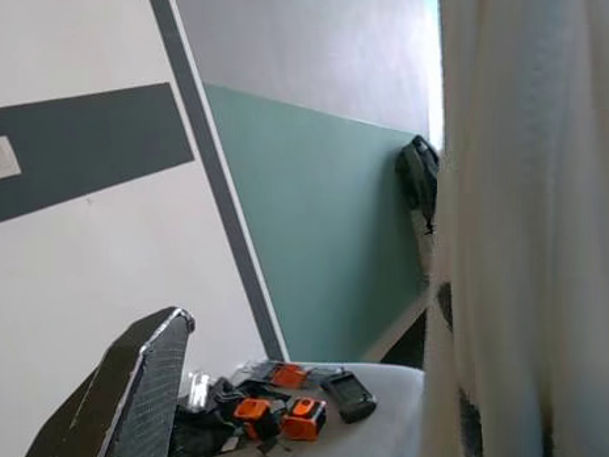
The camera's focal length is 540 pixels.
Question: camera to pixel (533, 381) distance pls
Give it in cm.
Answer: 6.8 cm

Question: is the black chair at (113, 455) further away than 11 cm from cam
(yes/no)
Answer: no

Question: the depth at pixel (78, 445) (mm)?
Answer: 71 mm

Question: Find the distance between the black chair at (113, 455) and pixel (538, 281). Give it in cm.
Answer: 5.9 cm

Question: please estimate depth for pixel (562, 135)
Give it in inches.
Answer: 2.7 in

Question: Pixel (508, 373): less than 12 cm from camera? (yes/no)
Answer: yes

